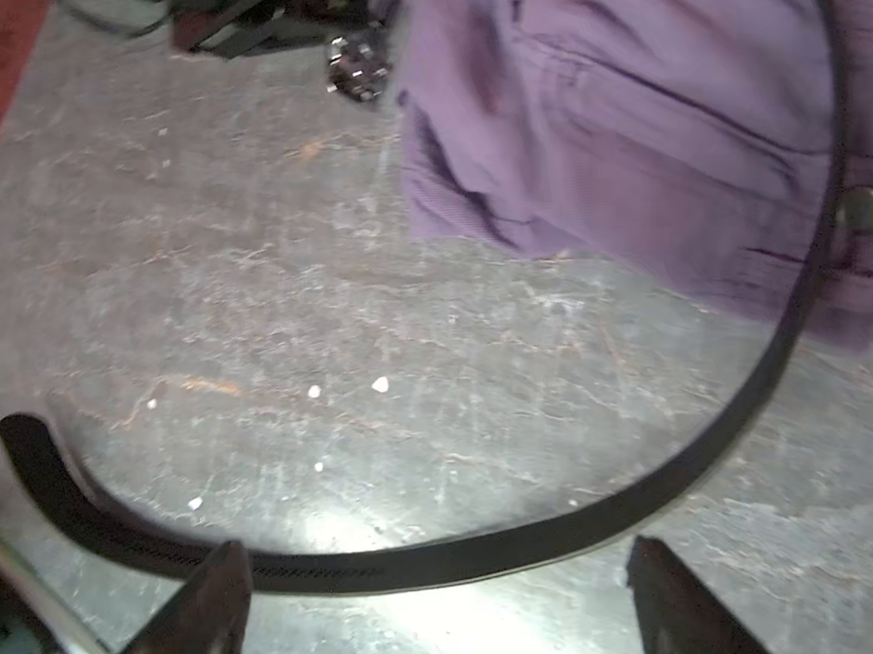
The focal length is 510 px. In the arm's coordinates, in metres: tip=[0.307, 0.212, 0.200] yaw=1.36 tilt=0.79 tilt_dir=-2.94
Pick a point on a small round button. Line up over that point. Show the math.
Small round button: pixel (862, 215)
Going straight down, the gripper lands at: (576, 481)
Error right in the image ≈ 0.127 m
Error up in the image ≈ 0.106 m
Image right, in the arm's axes = (cos(yaw), sin(yaw)) = (cos(1.36), sin(1.36)) = (0.209, 0.978)
Image up, in the arm's axes = (-sin(yaw), cos(yaw)) = (-0.978, 0.209)
Move = error right × image right + error up × image up = 0.127 × (0.209, 0.978) + 0.106 × (-0.978, 0.209) = (-0.077, 0.146) m
Target = tip + move = (0.307, 0.212) + (-0.077, 0.146) = (0.230, 0.358) m
Length of the move = √((-0.077)² + 0.146²) = 0.165 m
Lined up already (within 0.02 m)? 0.165 ≥ 0.02, so no
